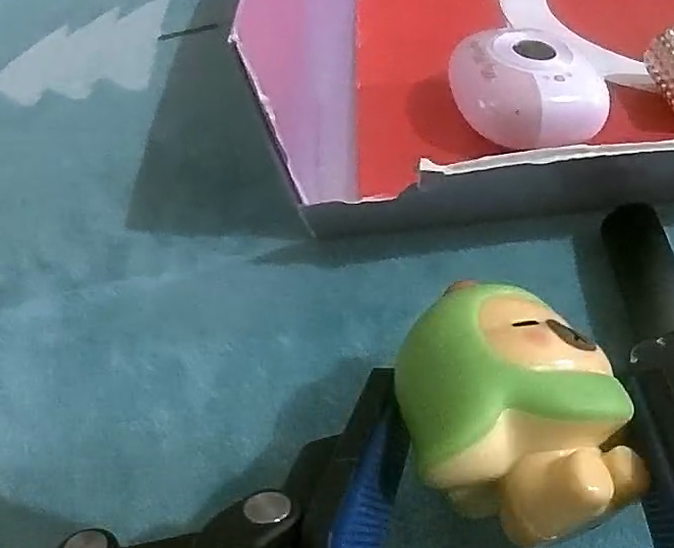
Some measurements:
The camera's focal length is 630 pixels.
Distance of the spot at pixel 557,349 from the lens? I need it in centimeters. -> around 9.5 cm
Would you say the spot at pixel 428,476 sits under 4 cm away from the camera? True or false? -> false
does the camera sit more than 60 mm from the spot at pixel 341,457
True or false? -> true
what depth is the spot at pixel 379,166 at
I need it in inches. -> around 7.5 in
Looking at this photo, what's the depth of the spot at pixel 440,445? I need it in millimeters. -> around 90 mm
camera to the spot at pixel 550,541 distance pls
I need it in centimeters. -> around 9.0 cm
